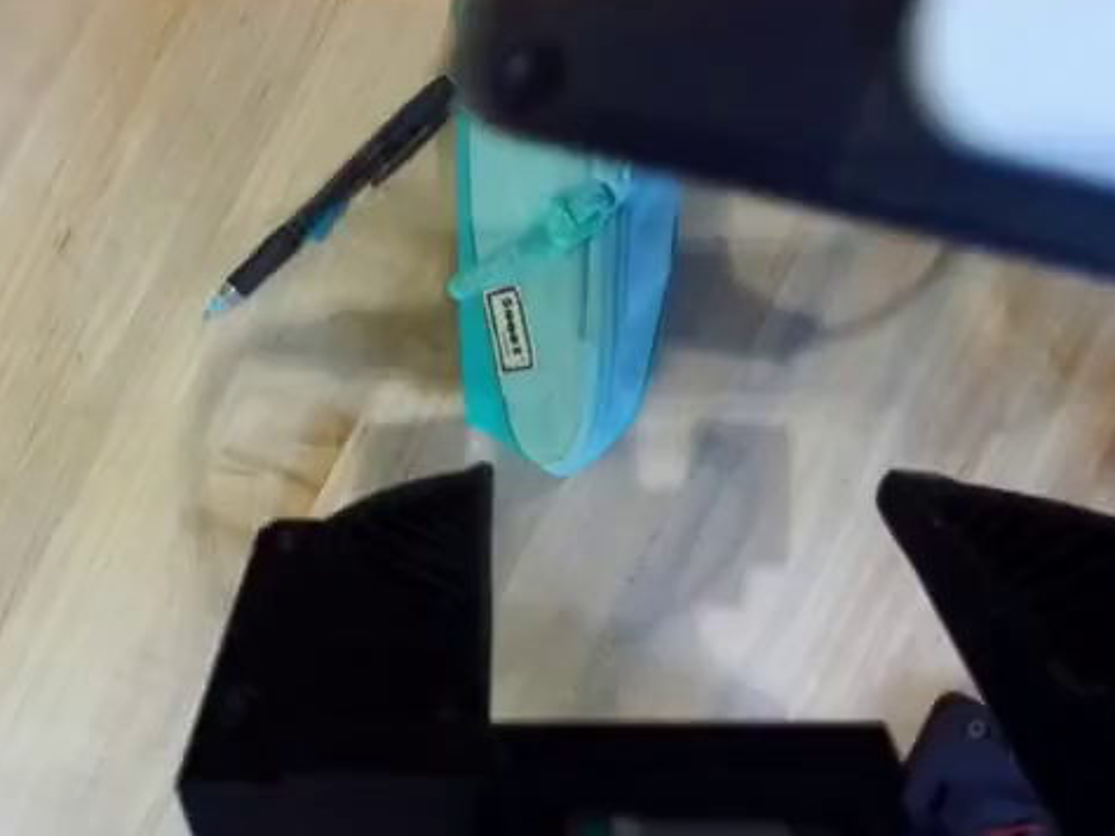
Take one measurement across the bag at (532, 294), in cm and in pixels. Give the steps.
Actual span ≈ 8.4 cm
Endpoints: (449, 292), (662, 299)
Apparent span = sqrt((662 - 449)^2 + (299 - 292)^2) = 213 px
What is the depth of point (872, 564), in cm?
38.4
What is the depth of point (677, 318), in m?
0.379
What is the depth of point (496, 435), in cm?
35.8
